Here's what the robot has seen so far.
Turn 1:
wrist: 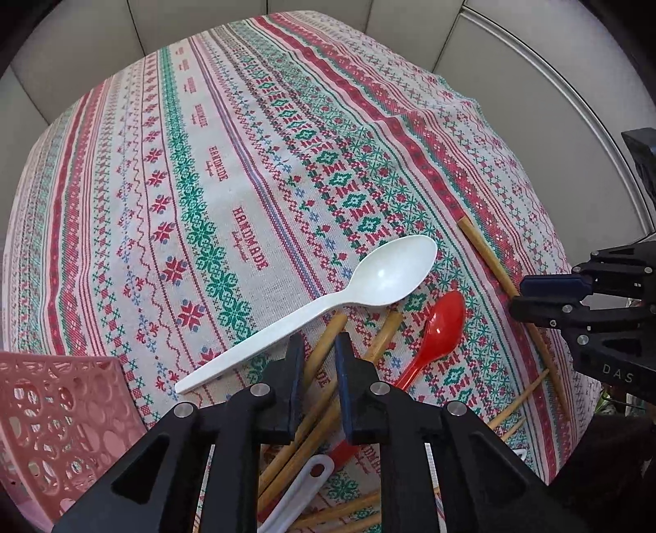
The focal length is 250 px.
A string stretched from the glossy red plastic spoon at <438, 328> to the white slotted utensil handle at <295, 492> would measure twelve centimetres.
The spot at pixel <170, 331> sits twelve centimetres from the camera.
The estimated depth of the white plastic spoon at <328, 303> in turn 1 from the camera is thirteen centimetres.
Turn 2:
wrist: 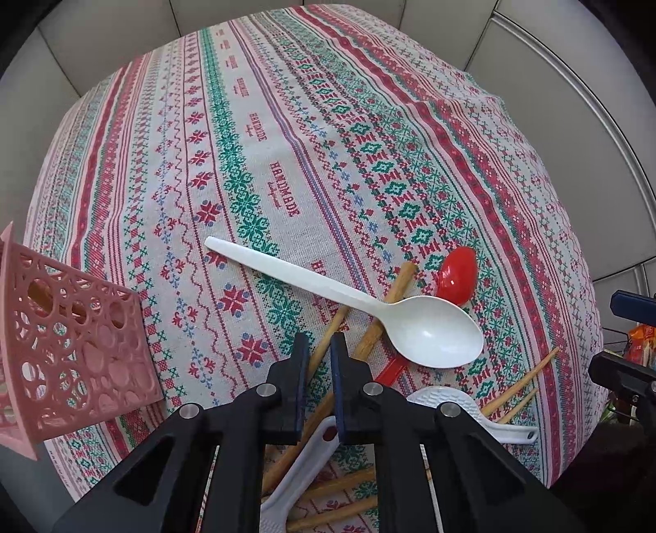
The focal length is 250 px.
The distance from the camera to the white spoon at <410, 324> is twelve centimetres.
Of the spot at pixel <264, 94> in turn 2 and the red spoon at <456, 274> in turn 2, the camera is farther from the spot at pixel <264, 94> in turn 2.
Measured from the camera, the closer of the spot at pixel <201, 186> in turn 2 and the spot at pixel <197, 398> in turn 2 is the spot at pixel <197, 398> in turn 2.
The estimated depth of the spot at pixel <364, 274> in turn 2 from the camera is fourteen centimetres.
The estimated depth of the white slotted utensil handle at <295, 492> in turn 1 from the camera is ten centimetres.
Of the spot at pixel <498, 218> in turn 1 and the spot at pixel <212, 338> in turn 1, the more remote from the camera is the spot at pixel <498, 218> in turn 1.
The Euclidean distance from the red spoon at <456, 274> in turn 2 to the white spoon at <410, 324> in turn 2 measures four centimetres.
